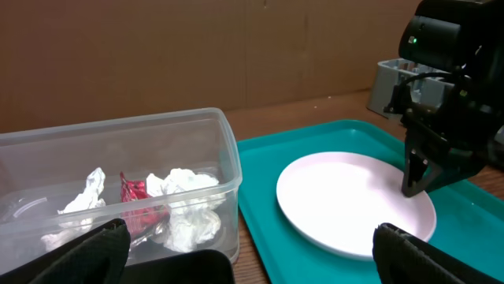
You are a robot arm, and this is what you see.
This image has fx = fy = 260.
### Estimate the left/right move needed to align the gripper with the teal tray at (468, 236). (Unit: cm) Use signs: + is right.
24.4

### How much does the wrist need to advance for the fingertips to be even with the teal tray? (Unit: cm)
14.0

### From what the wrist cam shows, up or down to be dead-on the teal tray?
down

